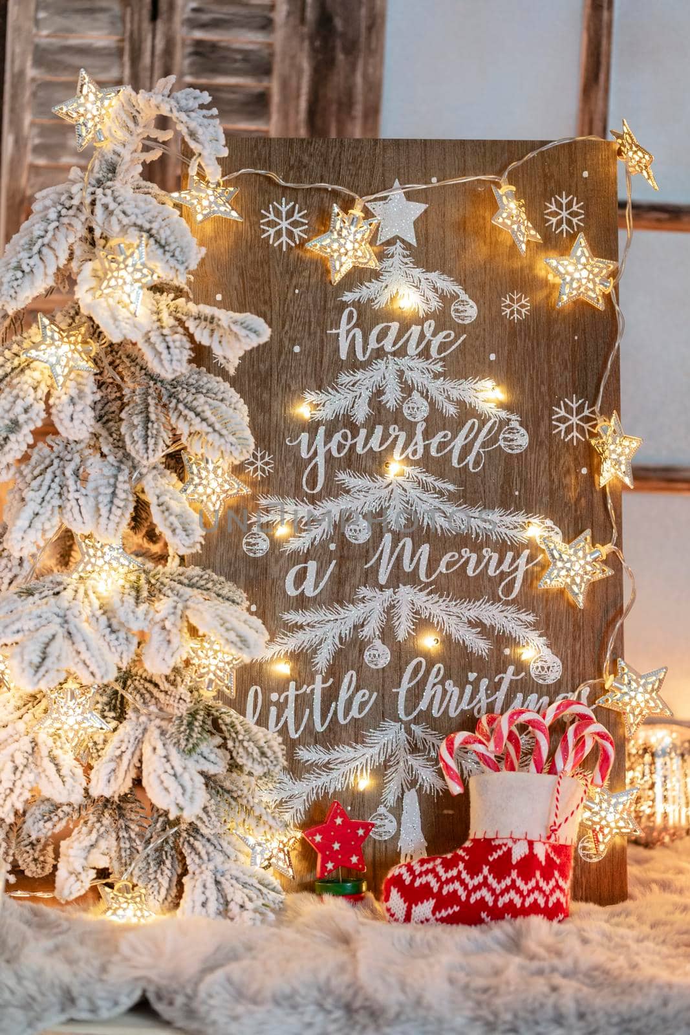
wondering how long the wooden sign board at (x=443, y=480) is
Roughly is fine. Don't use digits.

Twenty-four inches

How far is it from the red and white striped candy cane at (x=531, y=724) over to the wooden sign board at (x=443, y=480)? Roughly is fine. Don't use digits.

Eight inches

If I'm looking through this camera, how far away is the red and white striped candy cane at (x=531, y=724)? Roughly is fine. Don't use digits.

Forty-three inches

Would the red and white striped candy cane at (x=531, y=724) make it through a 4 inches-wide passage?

Yep

